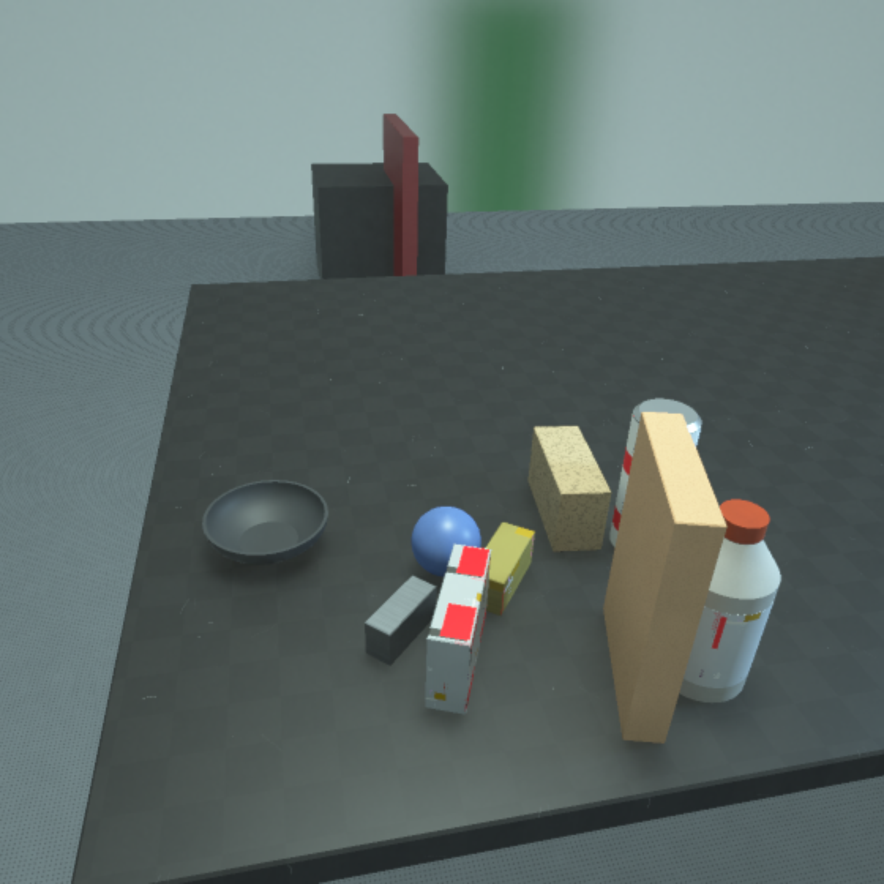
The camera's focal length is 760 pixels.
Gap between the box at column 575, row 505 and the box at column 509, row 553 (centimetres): 2.5
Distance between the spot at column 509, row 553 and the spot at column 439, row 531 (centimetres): 5.8
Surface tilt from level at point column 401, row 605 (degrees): 1
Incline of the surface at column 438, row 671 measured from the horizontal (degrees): 90
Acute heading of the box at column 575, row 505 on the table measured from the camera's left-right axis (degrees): 84
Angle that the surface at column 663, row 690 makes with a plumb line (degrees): 0
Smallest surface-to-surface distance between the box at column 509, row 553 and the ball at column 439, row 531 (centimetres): 0.6
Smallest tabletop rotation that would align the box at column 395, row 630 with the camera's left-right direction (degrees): 58
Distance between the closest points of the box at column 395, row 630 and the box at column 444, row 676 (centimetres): 1.0
